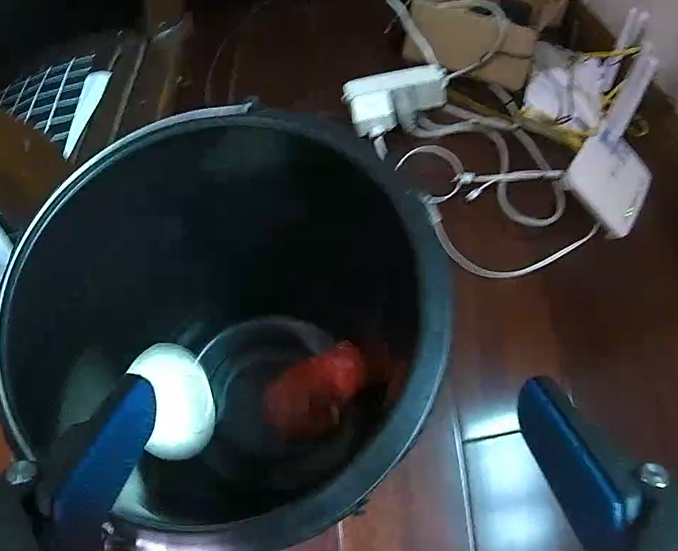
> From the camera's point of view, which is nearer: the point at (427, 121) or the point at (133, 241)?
point at (133, 241)
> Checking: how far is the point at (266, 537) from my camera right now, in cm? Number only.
14.2
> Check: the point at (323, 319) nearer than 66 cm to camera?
yep
